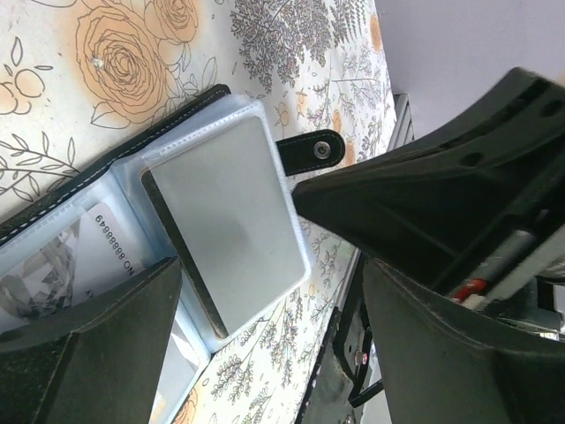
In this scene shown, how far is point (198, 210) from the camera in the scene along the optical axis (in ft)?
0.481

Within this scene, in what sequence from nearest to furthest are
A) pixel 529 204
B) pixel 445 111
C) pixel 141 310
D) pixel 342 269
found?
pixel 141 310 → pixel 529 204 → pixel 342 269 → pixel 445 111

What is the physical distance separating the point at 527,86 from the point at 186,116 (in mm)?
147

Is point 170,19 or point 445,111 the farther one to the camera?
point 445,111

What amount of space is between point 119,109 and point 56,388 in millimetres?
102

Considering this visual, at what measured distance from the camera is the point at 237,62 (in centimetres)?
20.1

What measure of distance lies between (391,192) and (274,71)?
4.56 inches

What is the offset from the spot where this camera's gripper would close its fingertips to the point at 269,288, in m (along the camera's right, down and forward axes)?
(-0.002, 0.015, 0.028)

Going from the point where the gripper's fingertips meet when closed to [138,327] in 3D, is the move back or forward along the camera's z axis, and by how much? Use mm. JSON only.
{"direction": "back", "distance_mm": 47}

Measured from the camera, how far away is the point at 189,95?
6.66 inches

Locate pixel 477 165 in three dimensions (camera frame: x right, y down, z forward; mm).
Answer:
(78, -19, 153)

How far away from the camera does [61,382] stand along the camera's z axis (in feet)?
0.214

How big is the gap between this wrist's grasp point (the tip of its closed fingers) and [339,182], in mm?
50

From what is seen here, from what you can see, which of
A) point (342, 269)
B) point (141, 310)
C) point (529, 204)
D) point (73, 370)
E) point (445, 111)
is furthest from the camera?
point (445, 111)

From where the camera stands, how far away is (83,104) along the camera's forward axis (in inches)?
4.93

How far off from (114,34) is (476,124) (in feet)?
0.502

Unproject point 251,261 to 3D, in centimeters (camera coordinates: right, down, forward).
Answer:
(-1.4, 2.2, 16.7)

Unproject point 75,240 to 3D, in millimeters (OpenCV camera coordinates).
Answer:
(-63, 9, 115)

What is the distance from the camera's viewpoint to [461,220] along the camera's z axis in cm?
17.0

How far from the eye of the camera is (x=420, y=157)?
0.563 ft

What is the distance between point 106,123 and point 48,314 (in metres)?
0.066

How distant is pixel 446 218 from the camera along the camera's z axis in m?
0.170

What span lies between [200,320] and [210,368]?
0.108ft

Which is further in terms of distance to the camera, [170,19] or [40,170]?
[170,19]

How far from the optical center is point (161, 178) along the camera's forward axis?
13.5 centimetres

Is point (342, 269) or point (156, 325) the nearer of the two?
point (156, 325)

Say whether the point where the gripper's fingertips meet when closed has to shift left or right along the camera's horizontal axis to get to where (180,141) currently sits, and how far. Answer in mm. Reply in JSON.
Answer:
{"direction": "left", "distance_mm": 33}
